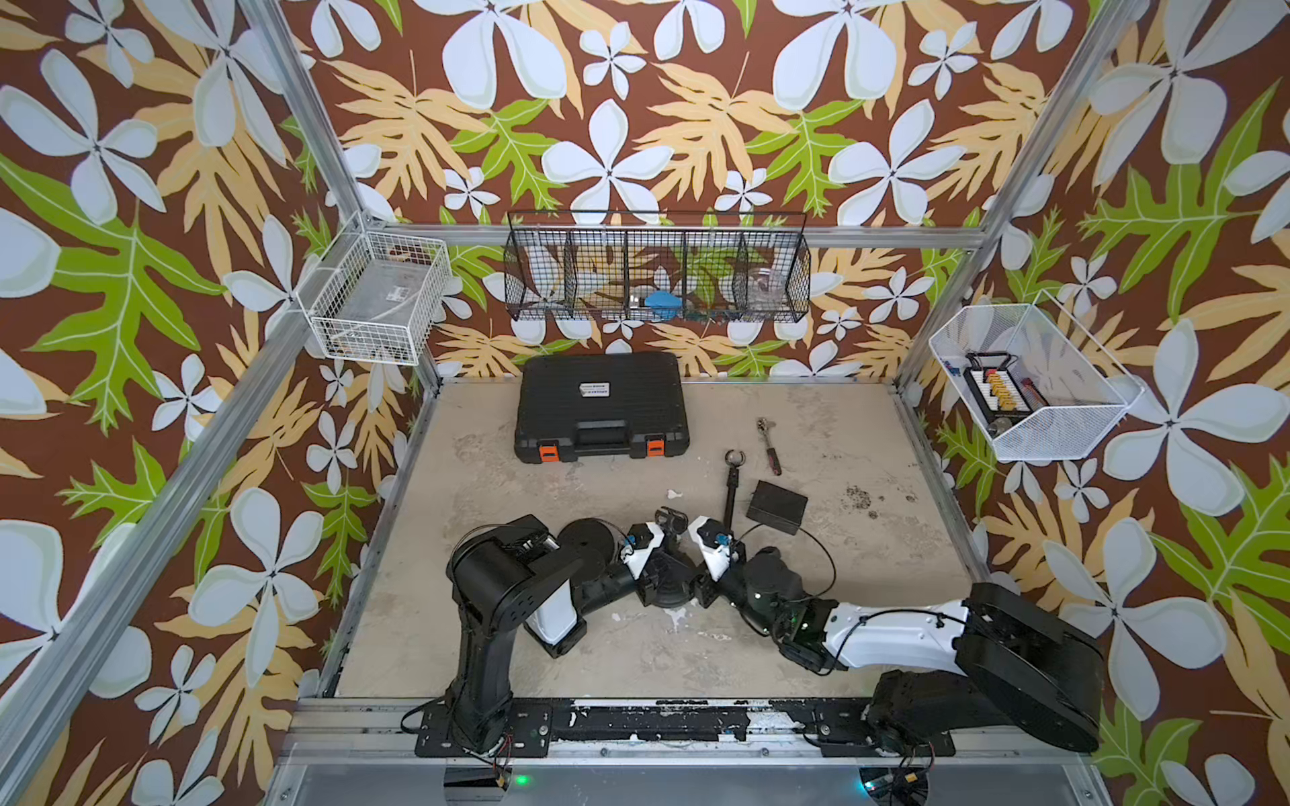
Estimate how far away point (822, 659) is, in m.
0.633
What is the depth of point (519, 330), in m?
1.163
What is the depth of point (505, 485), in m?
1.045
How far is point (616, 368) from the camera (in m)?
1.191
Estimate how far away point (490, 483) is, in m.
1.050
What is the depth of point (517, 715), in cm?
76.7
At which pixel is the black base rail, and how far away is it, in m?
(477, 733), 0.640 m
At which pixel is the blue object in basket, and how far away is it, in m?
(665, 305), 0.965 m
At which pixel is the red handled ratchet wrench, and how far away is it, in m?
(762, 424), 1.120 m
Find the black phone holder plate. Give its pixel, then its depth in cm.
(779, 508), 96.0 cm
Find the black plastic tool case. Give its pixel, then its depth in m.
(570, 405), 1.087 m
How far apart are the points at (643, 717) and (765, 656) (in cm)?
22.5
